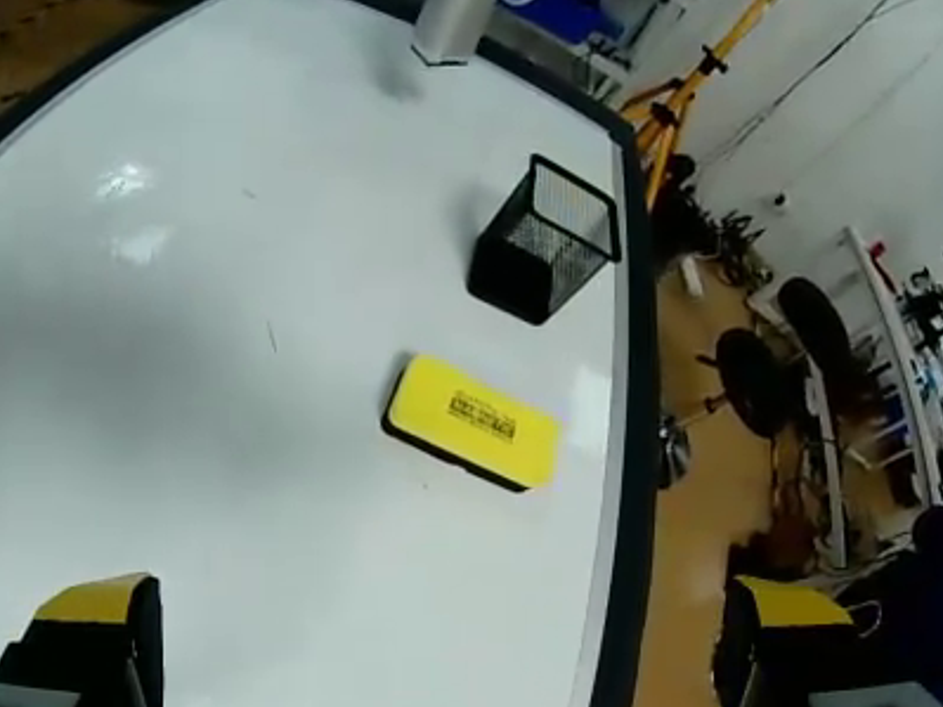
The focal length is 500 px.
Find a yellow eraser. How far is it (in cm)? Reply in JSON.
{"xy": [443, 412], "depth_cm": 30.2}
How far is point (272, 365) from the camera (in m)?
0.294
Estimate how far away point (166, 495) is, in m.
0.235
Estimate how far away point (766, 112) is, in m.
1.883
